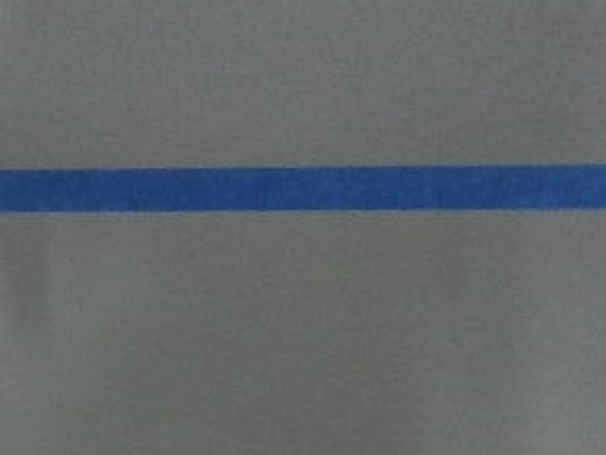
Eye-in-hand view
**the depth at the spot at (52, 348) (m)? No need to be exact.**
around 0.23 metres

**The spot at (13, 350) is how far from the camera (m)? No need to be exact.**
around 0.23 metres

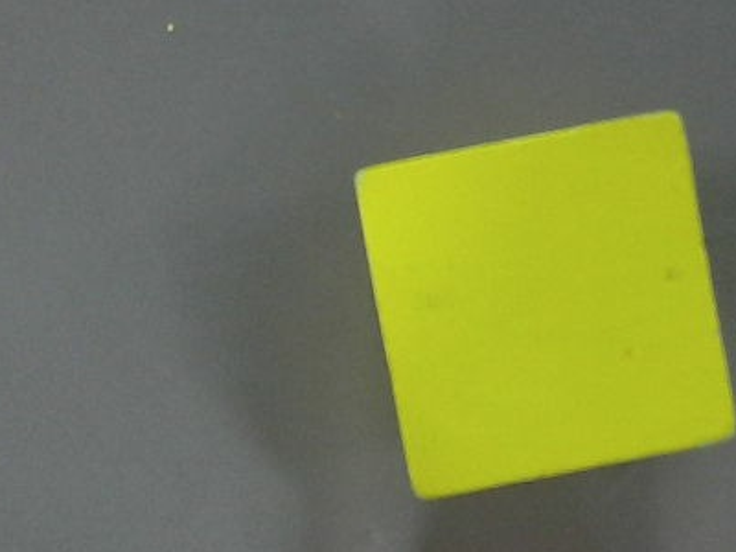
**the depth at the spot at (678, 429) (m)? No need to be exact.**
around 0.12 metres

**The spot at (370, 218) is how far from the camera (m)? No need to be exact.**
around 0.13 metres

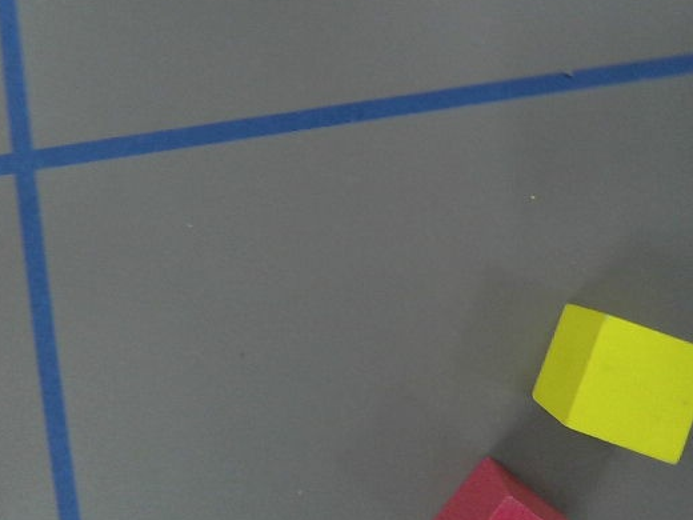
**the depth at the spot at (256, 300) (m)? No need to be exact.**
around 0.31 metres

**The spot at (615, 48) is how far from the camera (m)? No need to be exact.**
around 0.30 metres

